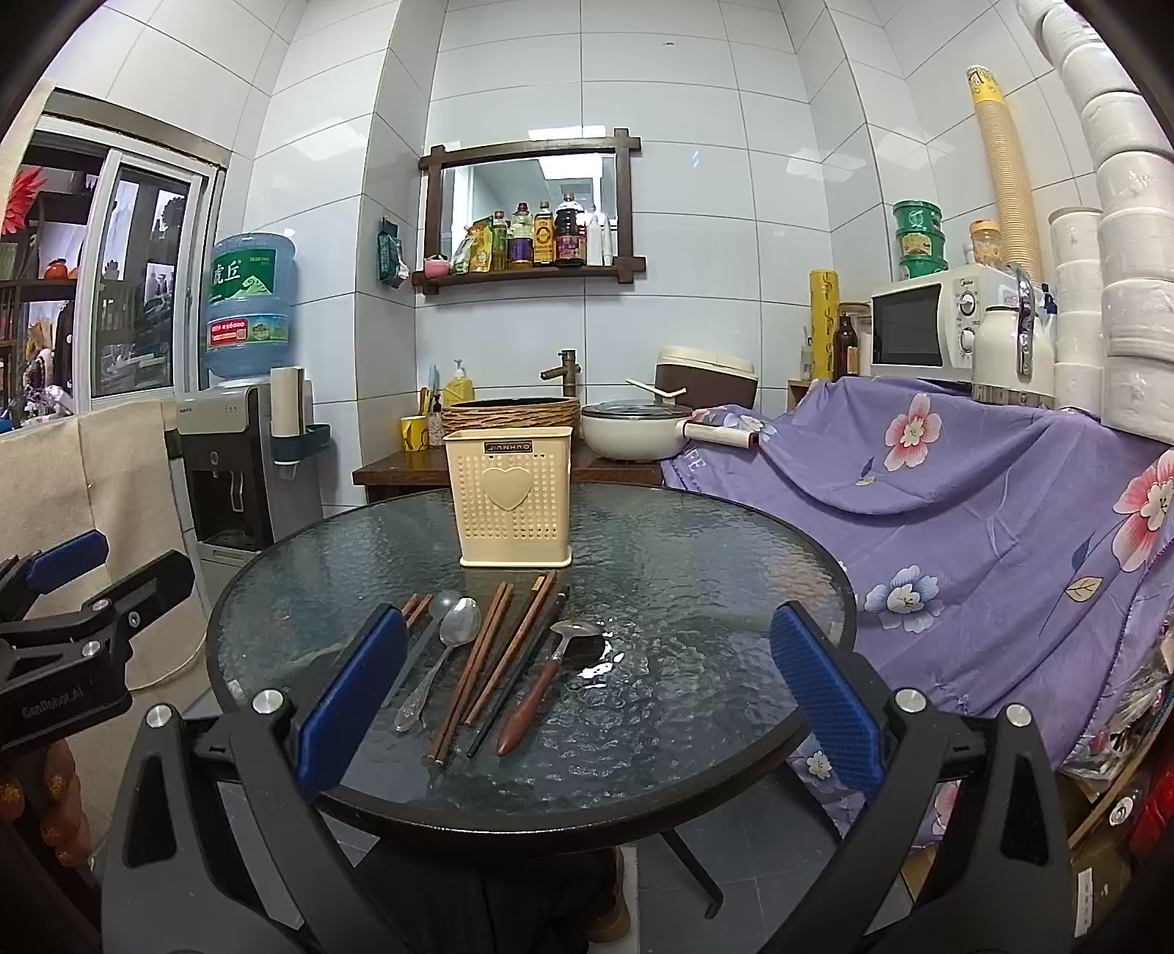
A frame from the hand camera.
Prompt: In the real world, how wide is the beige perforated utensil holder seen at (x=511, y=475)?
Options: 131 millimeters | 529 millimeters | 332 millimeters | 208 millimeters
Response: 131 millimeters

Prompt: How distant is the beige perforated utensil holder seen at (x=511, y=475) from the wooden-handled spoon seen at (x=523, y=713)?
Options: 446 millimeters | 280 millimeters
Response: 280 millimeters

